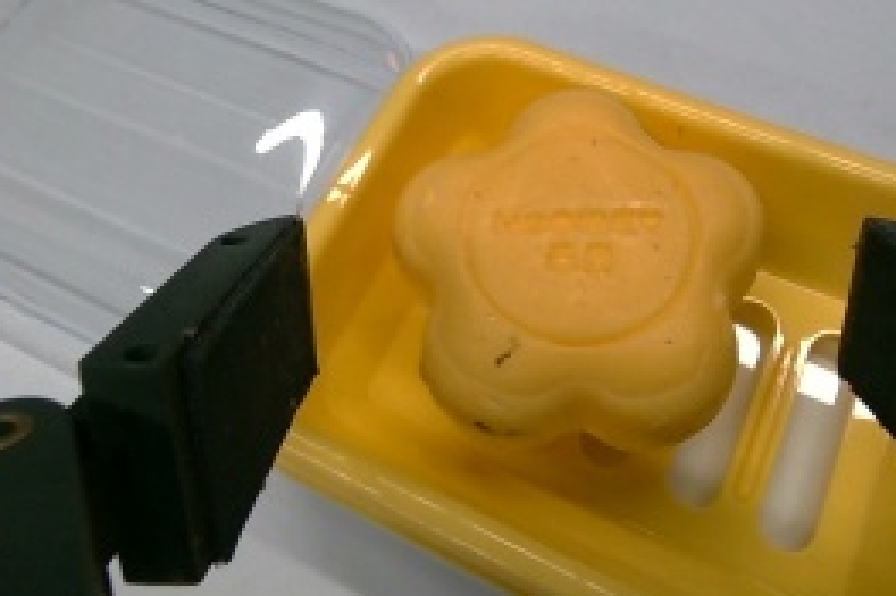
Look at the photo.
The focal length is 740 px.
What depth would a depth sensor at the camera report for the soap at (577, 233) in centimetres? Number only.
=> 12.0
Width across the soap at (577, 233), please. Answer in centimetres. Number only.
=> 5.9
